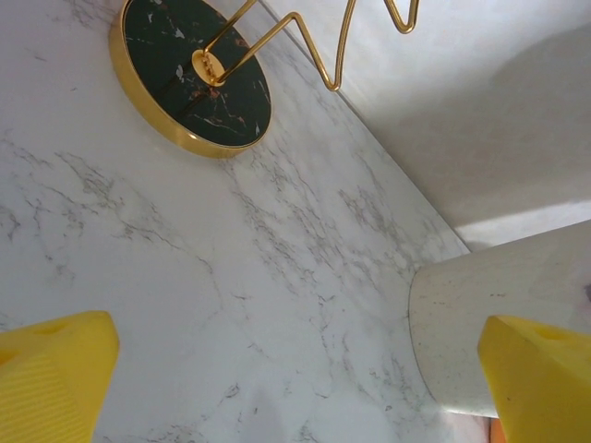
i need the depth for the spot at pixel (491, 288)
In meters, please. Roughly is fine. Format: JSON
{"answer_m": 0.44}
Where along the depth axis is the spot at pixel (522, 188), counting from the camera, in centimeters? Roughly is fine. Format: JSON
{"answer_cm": 65}
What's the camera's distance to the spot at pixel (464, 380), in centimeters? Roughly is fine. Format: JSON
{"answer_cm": 45}
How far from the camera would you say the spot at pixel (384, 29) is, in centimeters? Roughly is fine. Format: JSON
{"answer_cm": 46}
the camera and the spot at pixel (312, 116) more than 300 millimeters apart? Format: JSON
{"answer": true}
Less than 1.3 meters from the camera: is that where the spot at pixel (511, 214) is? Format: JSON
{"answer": true}
